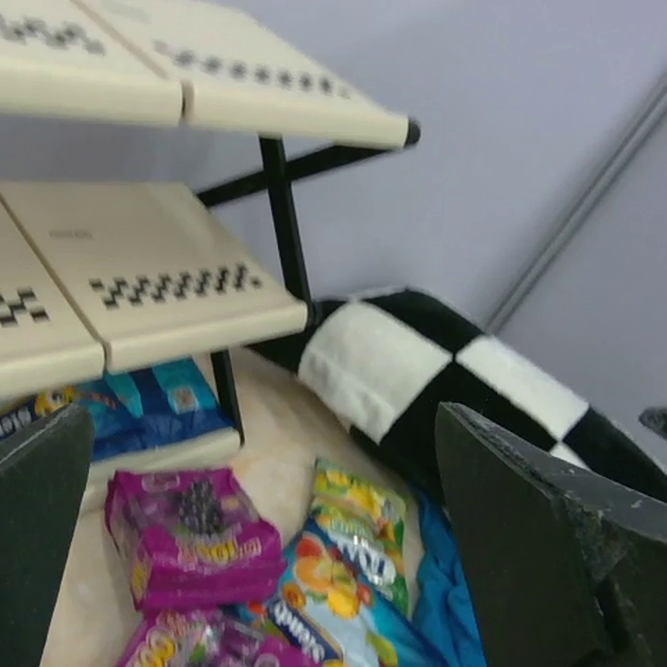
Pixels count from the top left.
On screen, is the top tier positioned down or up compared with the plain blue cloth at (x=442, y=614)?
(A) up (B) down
A
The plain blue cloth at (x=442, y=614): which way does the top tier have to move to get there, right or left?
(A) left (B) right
B
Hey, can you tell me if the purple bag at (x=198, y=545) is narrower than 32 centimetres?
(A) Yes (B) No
A
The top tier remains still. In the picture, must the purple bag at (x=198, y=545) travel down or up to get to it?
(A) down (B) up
B
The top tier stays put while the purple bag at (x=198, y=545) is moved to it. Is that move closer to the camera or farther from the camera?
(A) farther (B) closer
B
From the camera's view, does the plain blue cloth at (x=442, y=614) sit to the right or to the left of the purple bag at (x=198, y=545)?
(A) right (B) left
A
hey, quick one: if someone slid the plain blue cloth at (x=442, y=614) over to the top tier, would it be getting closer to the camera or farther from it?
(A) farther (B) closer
B
